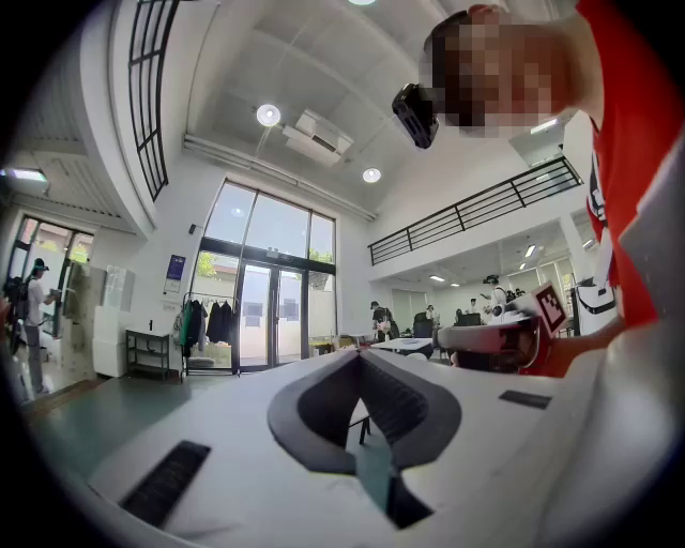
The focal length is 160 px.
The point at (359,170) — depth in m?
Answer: Approximately 4.52 m
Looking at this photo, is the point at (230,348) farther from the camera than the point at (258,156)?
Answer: Nope
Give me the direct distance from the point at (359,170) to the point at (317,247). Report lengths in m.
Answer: Approximately 2.73 m
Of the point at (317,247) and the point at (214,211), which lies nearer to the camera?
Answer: The point at (214,211)
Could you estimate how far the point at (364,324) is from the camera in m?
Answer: Approximately 4.35 m
